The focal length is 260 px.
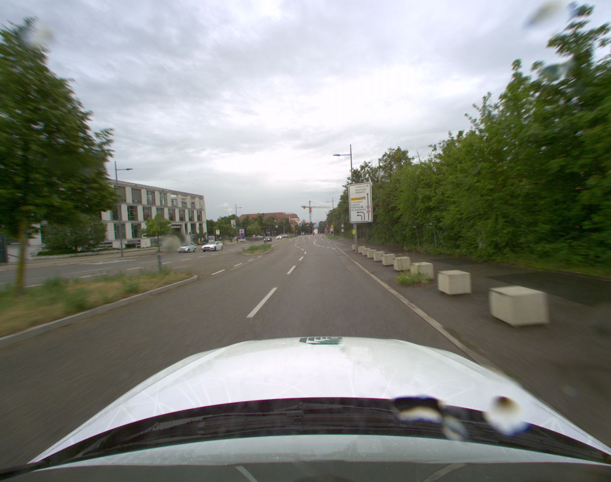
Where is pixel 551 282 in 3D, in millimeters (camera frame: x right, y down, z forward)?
(5841, 962, 6021)

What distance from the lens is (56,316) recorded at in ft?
16.8

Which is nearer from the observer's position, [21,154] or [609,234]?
[609,234]

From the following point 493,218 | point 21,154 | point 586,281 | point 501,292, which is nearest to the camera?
point 501,292

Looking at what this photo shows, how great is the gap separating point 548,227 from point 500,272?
203 centimetres

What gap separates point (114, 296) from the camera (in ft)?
22.0

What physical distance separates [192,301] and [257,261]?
10.1 meters

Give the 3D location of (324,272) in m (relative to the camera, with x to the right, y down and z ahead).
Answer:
(0.80, 1.25, 10.69)

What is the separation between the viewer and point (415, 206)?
679 inches

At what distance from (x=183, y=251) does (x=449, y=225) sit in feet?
117

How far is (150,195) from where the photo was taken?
67182 millimetres

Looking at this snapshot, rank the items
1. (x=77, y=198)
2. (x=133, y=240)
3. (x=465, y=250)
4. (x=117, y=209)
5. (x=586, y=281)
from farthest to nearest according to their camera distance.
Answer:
(x=133, y=240) → (x=465, y=250) → (x=117, y=209) → (x=77, y=198) → (x=586, y=281)

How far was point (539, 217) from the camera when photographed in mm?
8398

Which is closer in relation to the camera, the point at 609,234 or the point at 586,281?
the point at 586,281

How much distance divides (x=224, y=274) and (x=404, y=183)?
1623cm

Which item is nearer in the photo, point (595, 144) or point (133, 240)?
point (595, 144)

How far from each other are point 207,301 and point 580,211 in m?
11.7

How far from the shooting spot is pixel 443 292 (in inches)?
236

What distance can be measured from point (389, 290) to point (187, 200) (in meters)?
83.5

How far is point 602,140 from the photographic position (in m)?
6.00

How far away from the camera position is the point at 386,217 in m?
22.4

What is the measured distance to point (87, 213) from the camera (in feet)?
27.0

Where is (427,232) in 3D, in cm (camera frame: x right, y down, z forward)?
(795, -56, 1674)
